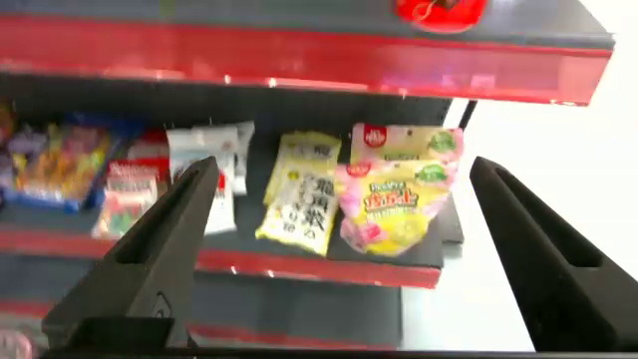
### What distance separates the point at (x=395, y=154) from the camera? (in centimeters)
48.9cm.

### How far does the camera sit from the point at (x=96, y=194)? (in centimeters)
65.5cm.

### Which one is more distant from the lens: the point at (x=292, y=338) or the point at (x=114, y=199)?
The point at (x=292, y=338).

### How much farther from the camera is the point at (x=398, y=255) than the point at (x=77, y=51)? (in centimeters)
32.4cm.

